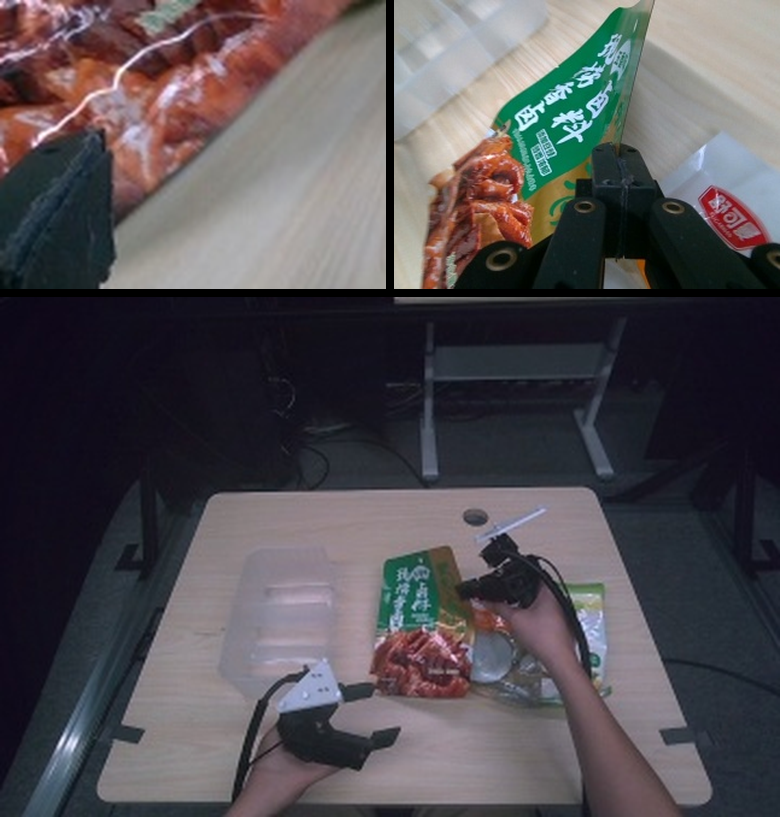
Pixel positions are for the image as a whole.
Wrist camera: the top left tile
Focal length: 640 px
1. The surface at column 170, row 261 to the pouch @ column 27, row 13, how far? Roughly is fine.
Somewhere around 0.09 m.
2. What's the depth to the pouch @ column 27, row 13? Roughly is fine.
Roughly 0.20 m from the viewpoint.
3. Looking at this photo, what's the depth of the surface at column 142, row 92? Roughly is fine.
Looks like 0.19 m.
